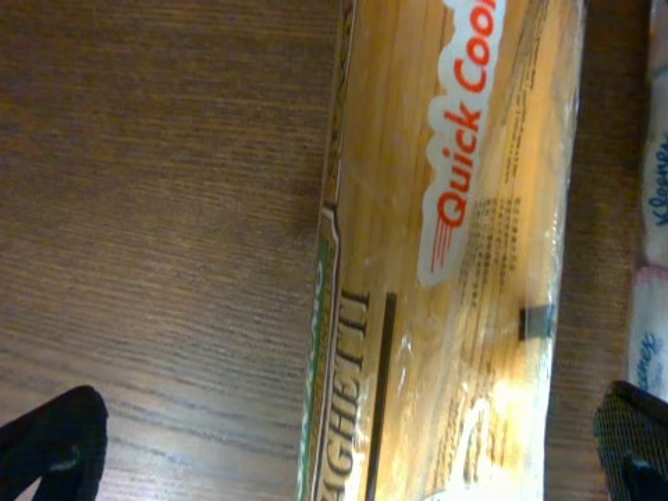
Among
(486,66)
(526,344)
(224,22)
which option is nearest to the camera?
(486,66)

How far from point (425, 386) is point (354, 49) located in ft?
0.209

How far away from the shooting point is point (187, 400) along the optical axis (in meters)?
0.159

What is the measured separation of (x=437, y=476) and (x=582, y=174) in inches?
3.74

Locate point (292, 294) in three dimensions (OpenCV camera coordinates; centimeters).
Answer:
(-1.3, 1.4, 14.9)

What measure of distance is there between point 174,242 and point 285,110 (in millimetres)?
56

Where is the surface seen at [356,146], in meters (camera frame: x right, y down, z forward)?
(0.004, -0.018, 0.079)

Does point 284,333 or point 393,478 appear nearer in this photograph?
point 393,478

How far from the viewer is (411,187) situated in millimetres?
74

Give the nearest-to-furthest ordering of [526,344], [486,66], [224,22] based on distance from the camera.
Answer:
[486,66] → [526,344] → [224,22]

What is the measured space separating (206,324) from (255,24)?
9.7 cm

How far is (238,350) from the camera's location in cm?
15.4

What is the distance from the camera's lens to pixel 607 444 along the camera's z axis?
8.6 cm

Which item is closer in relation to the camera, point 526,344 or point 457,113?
point 457,113

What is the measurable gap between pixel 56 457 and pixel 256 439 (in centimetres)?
8.3

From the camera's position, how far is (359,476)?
84mm

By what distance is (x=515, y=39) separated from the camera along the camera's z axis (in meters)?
0.079

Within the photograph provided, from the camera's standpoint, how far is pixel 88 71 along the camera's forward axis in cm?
15.0

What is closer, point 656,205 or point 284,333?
point 656,205

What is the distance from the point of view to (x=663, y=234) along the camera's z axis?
111 mm

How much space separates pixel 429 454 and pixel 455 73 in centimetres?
7.6

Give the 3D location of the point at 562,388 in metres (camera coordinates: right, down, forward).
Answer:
(0.074, 0.045, 0.139)

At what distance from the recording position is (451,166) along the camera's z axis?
0.073 metres
